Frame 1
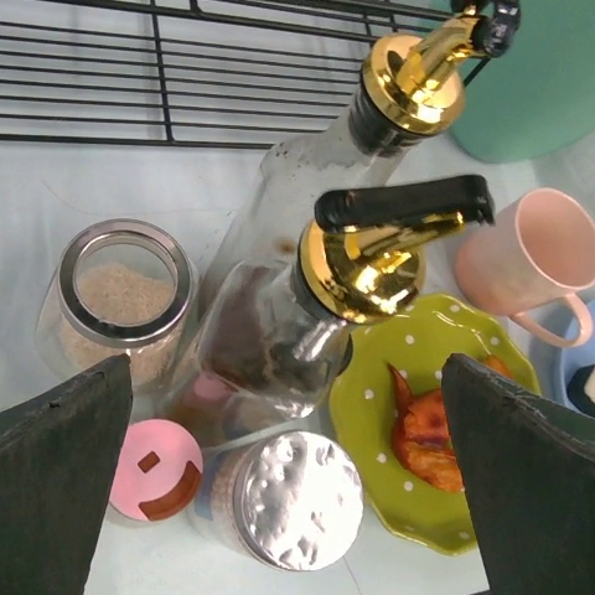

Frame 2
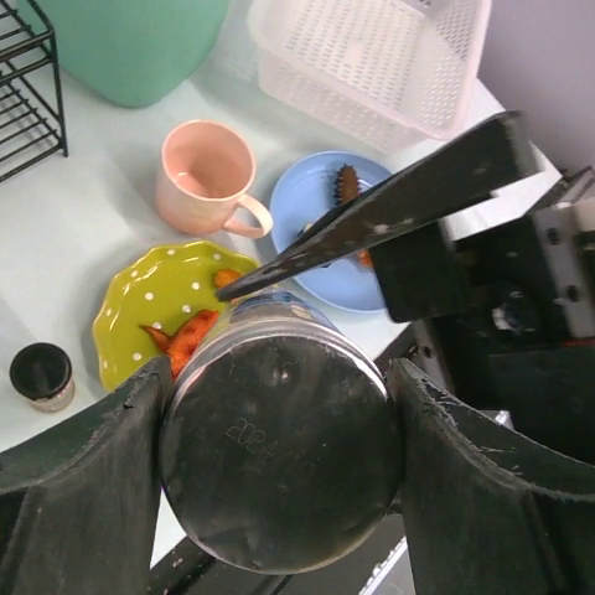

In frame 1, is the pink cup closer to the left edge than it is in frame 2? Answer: no
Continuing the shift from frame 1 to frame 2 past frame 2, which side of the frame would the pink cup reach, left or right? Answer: left
